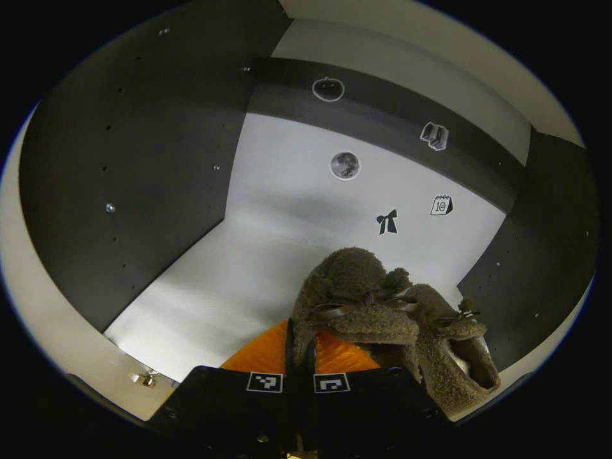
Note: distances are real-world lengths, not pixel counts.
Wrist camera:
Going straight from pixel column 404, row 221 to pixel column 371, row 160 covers 4.6 inches.
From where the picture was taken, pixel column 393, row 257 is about 12.6 inches away.
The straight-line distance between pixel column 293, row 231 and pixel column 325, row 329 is 8.6 inches.
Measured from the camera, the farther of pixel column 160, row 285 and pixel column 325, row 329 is pixel column 160, row 285.
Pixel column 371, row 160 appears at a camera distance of 9.5 inches.
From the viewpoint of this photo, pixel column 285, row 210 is 11.9 inches away.
